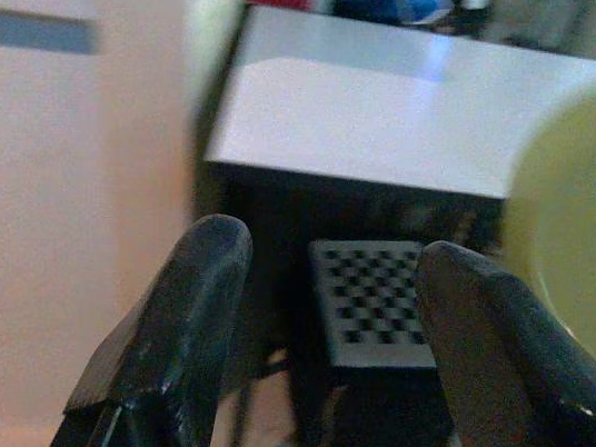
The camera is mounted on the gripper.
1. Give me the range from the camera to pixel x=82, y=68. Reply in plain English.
Around 0.455 m.
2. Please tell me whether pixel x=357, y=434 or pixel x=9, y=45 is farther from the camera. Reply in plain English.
Pixel x=357, y=434, by depth.
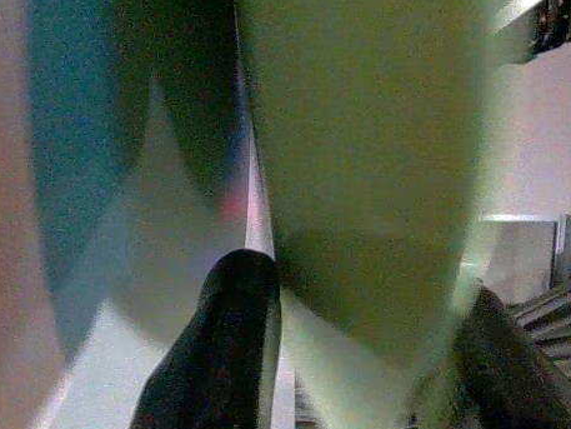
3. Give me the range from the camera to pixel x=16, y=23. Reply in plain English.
Around 0.067 m.
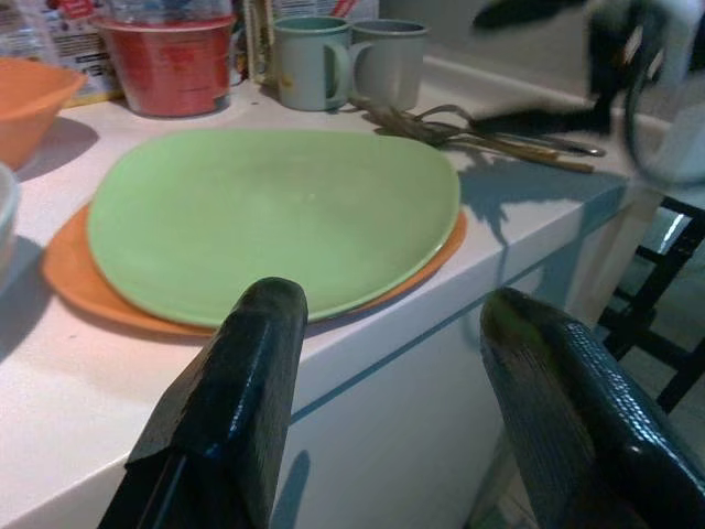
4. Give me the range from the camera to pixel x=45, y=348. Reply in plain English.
Around 0.202 m.
